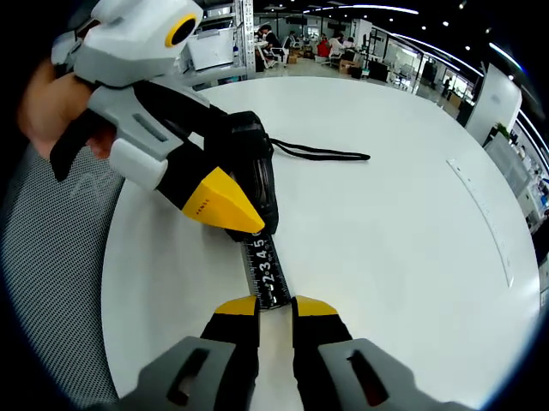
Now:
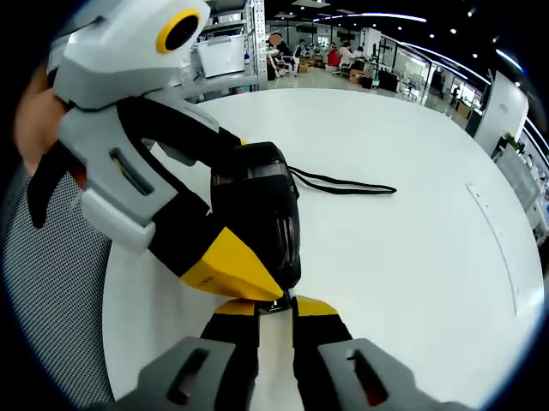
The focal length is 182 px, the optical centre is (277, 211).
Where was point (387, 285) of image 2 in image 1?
[364, 236]
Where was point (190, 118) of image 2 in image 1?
[187, 97]
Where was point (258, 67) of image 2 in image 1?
[247, 58]
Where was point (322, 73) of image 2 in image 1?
[312, 63]
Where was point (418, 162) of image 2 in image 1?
[396, 138]
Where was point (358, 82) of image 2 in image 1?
[347, 72]
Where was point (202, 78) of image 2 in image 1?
[191, 71]
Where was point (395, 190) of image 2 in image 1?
[369, 157]
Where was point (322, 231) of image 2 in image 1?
[302, 190]
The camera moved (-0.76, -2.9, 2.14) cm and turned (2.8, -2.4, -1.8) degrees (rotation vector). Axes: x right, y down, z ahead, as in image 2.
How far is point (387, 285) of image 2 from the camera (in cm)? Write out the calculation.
Same point in image 1: (364, 236)
Lens distortion: too large to triangulate
Depth by eye ≈ 12.1 cm
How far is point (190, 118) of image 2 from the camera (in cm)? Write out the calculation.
Same point in image 1: (187, 97)
Lens distortion: too large to triangulate
Depth by eye ≈ 10.1 cm
